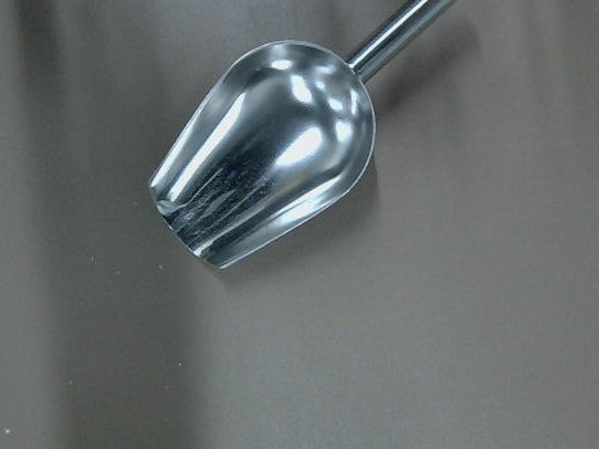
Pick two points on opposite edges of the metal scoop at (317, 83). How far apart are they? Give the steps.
Real size ≈ 7.7 cm
Endpoints: (269, 44), (375, 131)
Size in pixels = √((375 − 269)² + (131 − 44)²) = 137 px
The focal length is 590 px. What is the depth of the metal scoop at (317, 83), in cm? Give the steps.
Distance = focal length × real size ÷ size in pixels = 590 × 7.7 ÷ 137 = 33.2 cm
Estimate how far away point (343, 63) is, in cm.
32.7
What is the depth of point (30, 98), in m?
0.376
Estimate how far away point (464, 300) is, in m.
0.370
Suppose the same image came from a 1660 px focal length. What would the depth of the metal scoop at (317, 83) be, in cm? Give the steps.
Distance = focal length × real size ÷ size in pixels = 1660 × 7.7 ÷ 137 = 93.3 cm
